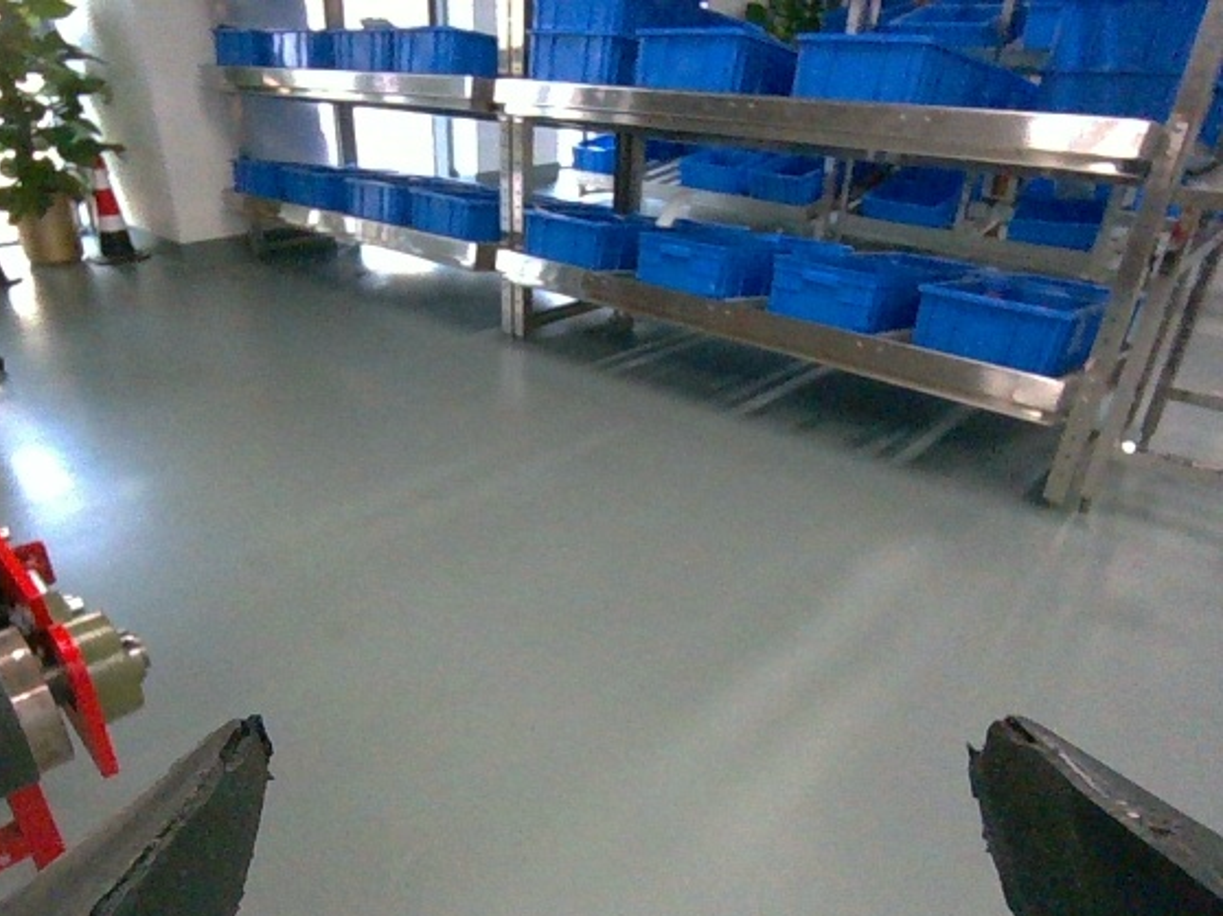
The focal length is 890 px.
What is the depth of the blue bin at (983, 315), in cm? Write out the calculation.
Actual size ≈ 41.2 cm
Edges: (921, 305), (1094, 334)
Size in pixels = √((1094 − 921)² + (334 − 305)²) = 175 px
Distance from the camera = focal length × actual size / size in pixels = 890 × 41.2 / 175 = 209.5 cm
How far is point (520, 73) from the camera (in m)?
2.88
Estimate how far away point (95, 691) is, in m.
0.48
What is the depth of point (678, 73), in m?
2.40
